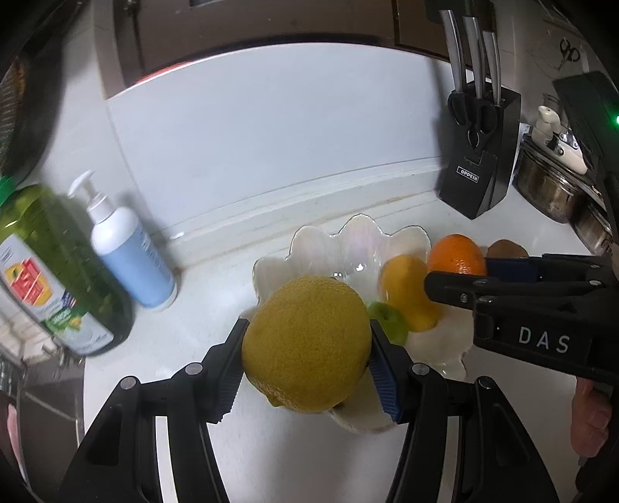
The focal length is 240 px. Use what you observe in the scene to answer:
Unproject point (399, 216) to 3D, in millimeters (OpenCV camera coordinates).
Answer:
(143, -72, 341)

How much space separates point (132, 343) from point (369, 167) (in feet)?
1.337

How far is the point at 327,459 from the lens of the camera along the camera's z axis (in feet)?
0.461

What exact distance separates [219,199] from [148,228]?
0.104 meters

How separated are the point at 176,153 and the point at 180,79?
0.086 metres

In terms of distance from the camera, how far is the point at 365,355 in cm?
8.8

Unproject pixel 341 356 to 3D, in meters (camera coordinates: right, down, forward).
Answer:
(0.013, 0.033, 0.079)

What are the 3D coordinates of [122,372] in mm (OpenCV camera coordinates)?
(-217, 129, 196)

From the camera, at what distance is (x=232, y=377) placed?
0.258ft

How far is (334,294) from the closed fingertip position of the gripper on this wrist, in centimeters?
4.5

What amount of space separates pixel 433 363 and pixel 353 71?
0.321m

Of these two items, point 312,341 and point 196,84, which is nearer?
point 312,341

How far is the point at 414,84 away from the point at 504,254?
0.868 feet

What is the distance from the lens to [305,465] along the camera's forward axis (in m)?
0.138

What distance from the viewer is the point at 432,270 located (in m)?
0.140

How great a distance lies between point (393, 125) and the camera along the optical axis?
289 mm

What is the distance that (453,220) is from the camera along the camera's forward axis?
32.5 cm

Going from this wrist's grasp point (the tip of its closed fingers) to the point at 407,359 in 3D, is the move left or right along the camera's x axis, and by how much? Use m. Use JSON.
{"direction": "right", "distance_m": 0.039}

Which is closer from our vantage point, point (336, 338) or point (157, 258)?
point (336, 338)

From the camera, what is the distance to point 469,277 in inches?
3.90

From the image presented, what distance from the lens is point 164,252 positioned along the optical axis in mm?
276

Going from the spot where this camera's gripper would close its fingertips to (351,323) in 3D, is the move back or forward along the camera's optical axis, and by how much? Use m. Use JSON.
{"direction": "back", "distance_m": 0.044}

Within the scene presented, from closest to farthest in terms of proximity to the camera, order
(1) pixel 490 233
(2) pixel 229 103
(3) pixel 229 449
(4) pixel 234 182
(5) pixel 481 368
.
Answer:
(3) pixel 229 449 < (5) pixel 481 368 < (2) pixel 229 103 < (4) pixel 234 182 < (1) pixel 490 233

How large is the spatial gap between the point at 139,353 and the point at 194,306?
9.3cm

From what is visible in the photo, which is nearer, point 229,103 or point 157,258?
point 229,103

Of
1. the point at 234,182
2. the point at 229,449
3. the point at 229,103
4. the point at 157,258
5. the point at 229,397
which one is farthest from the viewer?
the point at 234,182

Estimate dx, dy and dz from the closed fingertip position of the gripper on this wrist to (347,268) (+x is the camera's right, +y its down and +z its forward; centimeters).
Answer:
(4.3, -2.9, 11.7)
